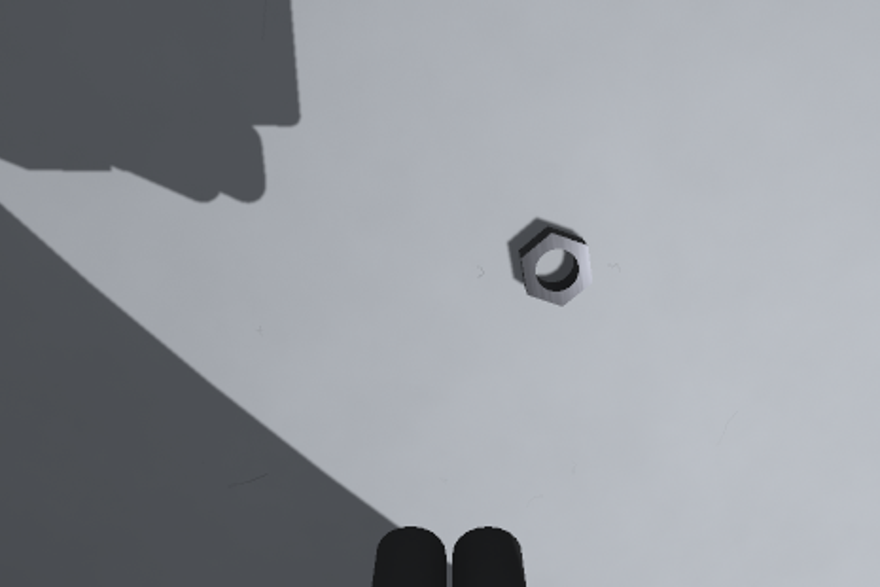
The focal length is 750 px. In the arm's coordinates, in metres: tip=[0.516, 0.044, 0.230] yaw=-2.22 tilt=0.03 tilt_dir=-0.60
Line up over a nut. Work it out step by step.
Nut: pixel (564, 284)
Where the gripper would land: (451, 291)
Gap right in the picture ≈ 0.045 m
Gap up in the picture ≈ 0.005 m
Picture right, in the arm's axes = (cos(yaw), sin(yaw)) = (cos(-2.22), sin(-2.22)) = (-0.605, -0.797)
Picture up, in the arm's axes = (-sin(yaw), cos(yaw)) = (0.797, -0.605)
Move = gap right × picture right + gap up × picture up = 0.045 × (-0.605, -0.797) + 0.005 × (0.797, -0.605) = (-0.023, -0.039) m
Goal = tip + move = (0.516, 0.044) + (-0.023, -0.039) = (0.493, 0.005) m
Distance to move = √((-0.023)² + (-0.039)²) = 0.045 m
Lined up to begin with (within 0.02 m)? 0.045 ≥ 0.02, so no
